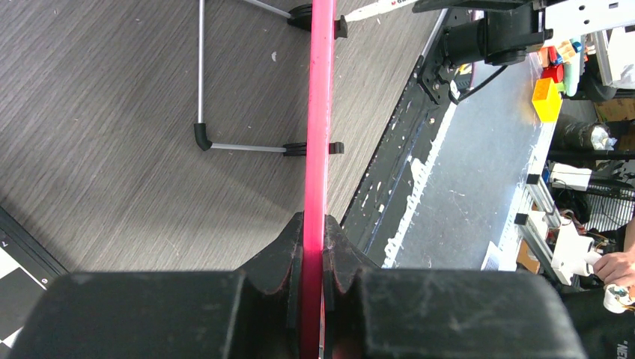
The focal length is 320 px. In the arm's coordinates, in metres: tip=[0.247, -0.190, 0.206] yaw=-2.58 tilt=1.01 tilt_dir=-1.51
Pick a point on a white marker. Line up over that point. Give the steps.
White marker: pixel (365, 14)
Going straight down, the gripper lands at: (189, 195)
Offset right in the picture ~ 0.104 m
Offset up in the picture ~ 0.151 m
Picture right, in the arm's axes = (cos(yaw), sin(yaw)) = (cos(-2.58), sin(-2.58)) = (-0.846, -0.533)
Picture up, in the arm's axes = (-sin(yaw), cos(yaw)) = (0.533, -0.846)
Move = offset right * picture right + offset up * picture up = 0.104 * (-0.846, -0.533) + 0.151 * (0.533, -0.846) = (-0.008, -0.183) m
Target = tip + move = (0.247, -0.190) + (-0.008, -0.183) = (0.239, -0.373) m
Distance to move = sqrt((-0.008)**2 + (-0.183)**2) = 0.183 m
Lined up already (within 0.02 m)? 0.183 >= 0.02, so no
